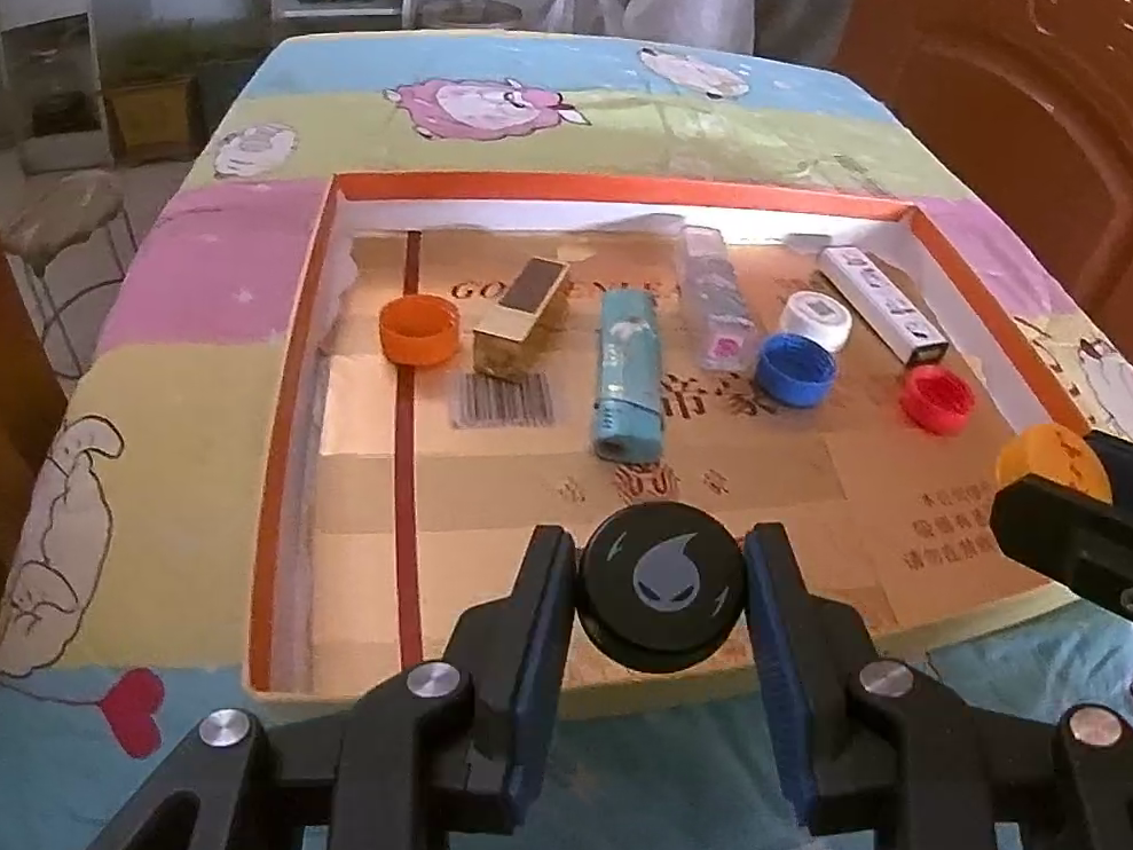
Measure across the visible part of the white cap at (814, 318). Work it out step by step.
Real size ≈ 3.2 cm
Edges: (783, 306), (851, 333)
Size in pixels = √((851 - 783)² + (333 - 306)²) = 73 px
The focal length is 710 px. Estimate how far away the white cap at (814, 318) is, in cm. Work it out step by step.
Distance from the camera = focal length × real size / size in pixels = 710 × 3.2 / 73 = 31.1 cm
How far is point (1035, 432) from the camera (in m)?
0.142
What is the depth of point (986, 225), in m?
0.458
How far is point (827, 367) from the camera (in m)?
0.272
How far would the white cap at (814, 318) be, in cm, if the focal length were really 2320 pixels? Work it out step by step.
Distance from the camera = focal length × real size / size in pixels = 2320 × 3.2 / 73 = 101.7 cm
